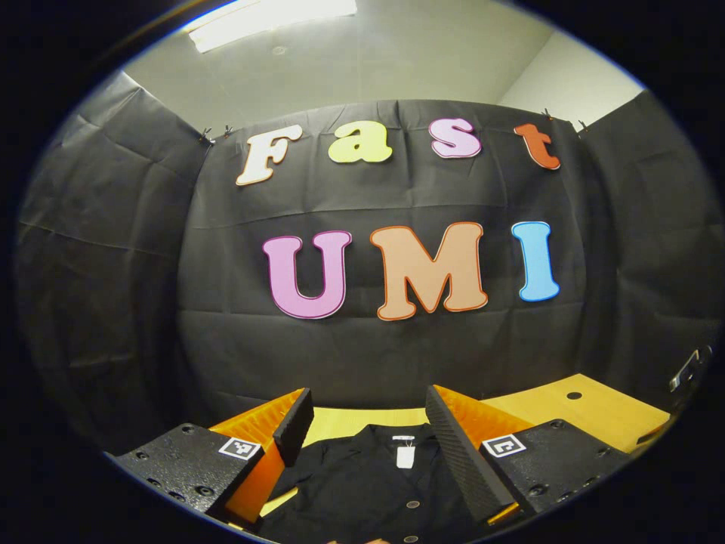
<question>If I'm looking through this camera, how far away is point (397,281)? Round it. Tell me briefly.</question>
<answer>Close to 26 in.</answer>
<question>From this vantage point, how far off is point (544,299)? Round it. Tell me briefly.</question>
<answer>Looks like 24 in.</answer>
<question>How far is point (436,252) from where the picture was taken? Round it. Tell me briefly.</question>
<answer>Its depth is about 26 in.</answer>
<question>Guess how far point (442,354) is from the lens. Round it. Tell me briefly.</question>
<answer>25 in, roughly.</answer>
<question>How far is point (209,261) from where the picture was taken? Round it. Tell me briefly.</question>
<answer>It's roughly 31 in from the lens.</answer>
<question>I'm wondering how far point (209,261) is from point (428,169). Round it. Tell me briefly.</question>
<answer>roughly 35 in</answer>
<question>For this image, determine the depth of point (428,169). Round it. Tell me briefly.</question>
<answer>28 in or so.</answer>
